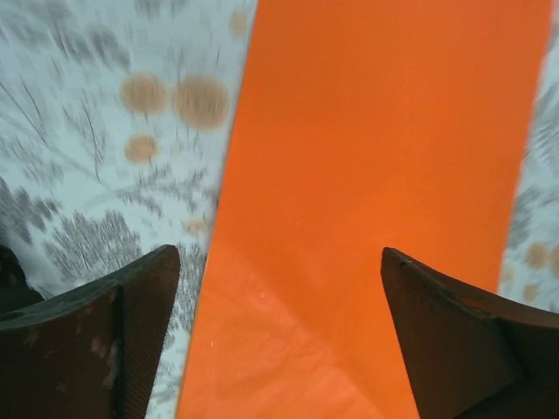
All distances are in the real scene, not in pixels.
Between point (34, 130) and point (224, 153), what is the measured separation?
12.7 cm

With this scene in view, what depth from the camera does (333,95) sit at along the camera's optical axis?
0.281m

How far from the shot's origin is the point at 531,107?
340 mm

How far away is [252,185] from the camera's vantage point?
0.266m

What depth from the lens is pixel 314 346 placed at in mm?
286

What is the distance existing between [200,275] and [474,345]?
0.210 metres

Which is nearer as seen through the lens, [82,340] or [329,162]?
[82,340]

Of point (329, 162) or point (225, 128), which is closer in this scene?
point (225, 128)

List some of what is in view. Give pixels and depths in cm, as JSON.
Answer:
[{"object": "paper", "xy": [376, 175], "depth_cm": 29.4}]

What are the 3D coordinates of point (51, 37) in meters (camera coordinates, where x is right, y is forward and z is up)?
(-0.150, 0.225, 0.115)

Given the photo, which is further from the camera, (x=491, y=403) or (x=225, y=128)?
(x=225, y=128)

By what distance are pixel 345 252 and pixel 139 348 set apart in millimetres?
208

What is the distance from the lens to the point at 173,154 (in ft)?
0.820

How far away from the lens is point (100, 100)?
0.235 metres

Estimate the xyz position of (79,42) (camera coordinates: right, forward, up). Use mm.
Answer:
(-134, 230, 114)

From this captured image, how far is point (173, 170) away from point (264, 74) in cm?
10.2

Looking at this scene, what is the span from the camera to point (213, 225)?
0.260 m

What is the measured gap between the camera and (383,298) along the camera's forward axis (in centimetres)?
30.2
